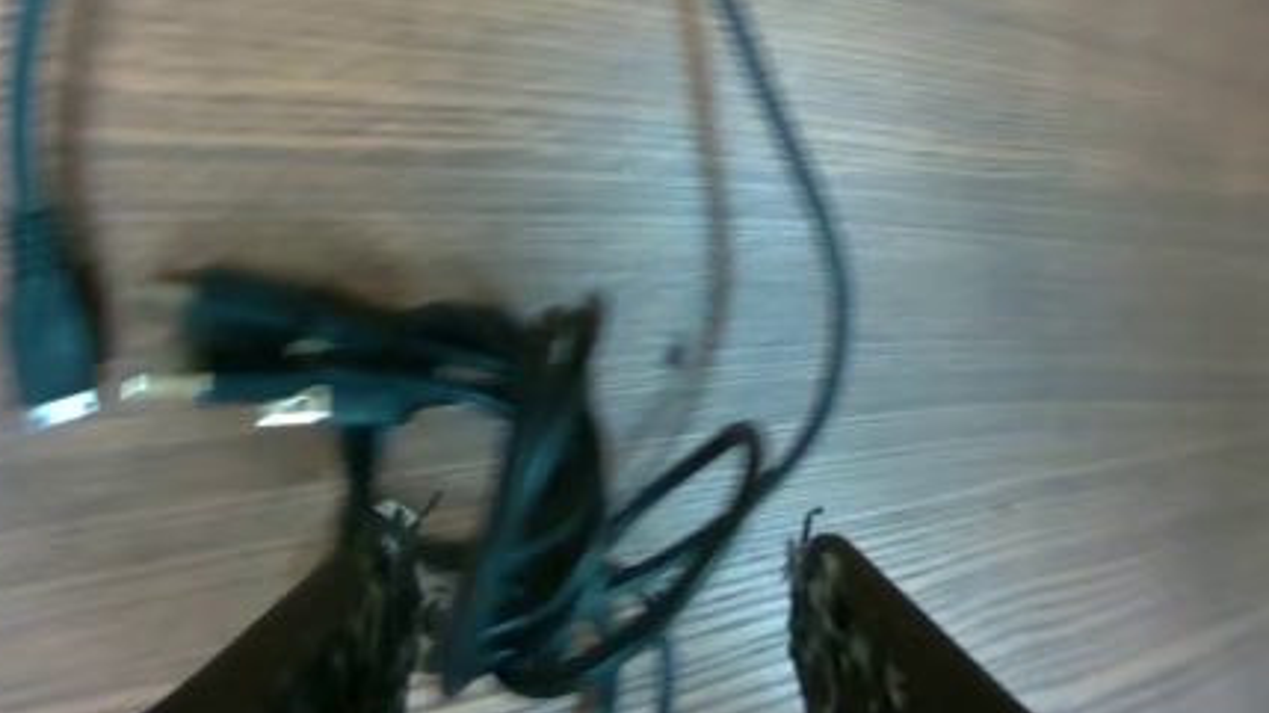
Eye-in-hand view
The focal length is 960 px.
the small plug at (48, 306) major axis length: 4.3 cm
the small plug at (48, 306) depth: 18.1 cm
